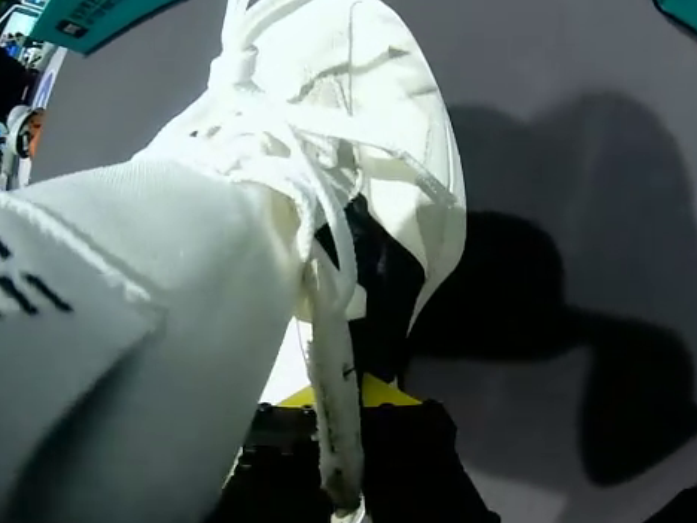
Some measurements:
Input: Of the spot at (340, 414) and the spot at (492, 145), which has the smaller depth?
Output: Of the two, the spot at (340, 414) and the spot at (492, 145), the one nearest the camera is the spot at (340, 414).
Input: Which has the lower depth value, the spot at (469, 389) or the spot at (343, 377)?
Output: Of the spot at (343, 377) and the spot at (469, 389), the one nearer the lens is the spot at (343, 377).
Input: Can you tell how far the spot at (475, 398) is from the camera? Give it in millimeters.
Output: The picture puts the spot at (475, 398) at a depth of 138 mm.
